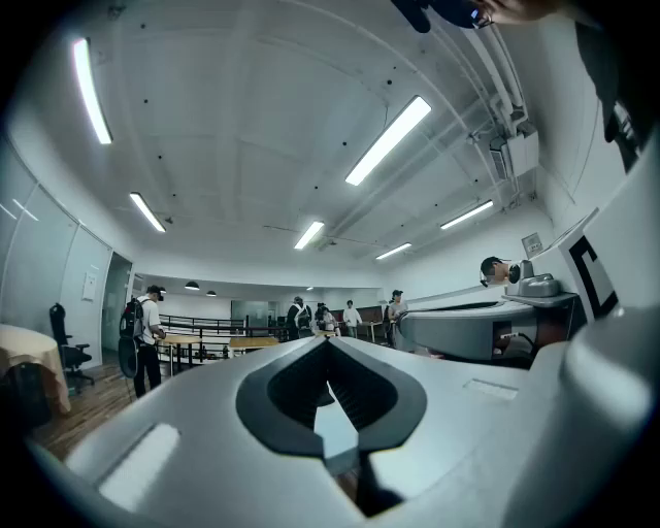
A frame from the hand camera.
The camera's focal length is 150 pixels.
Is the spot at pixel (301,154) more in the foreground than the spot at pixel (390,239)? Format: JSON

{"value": true}

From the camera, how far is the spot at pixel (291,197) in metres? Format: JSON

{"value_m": 2.94}

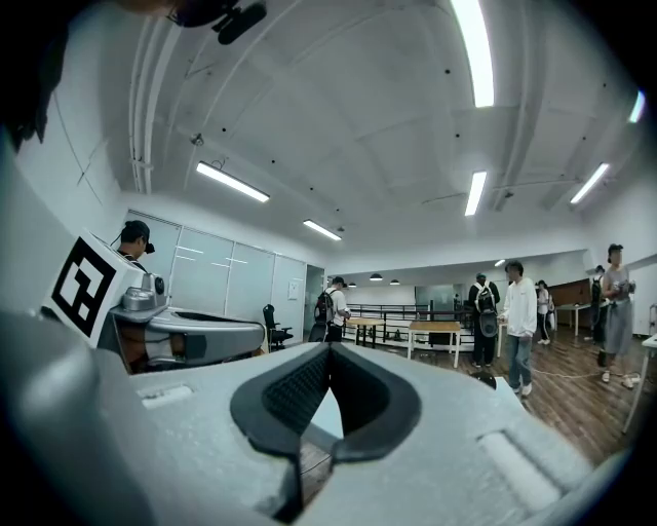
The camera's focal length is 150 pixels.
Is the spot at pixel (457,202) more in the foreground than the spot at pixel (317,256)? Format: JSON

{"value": true}

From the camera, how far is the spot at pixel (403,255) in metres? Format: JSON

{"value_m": 3.87}

